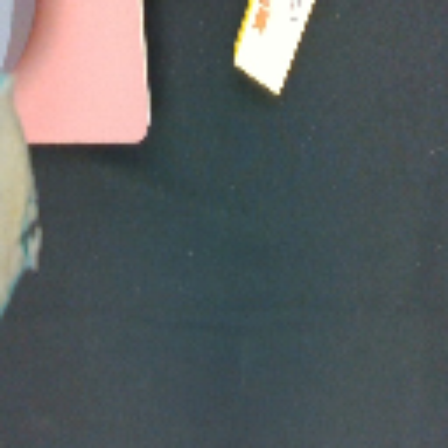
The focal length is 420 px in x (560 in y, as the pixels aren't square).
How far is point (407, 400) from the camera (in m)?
0.372
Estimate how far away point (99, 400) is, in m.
0.362
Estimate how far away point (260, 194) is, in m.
0.313
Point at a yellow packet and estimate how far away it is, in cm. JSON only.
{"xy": [278, 40], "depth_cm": 26.5}
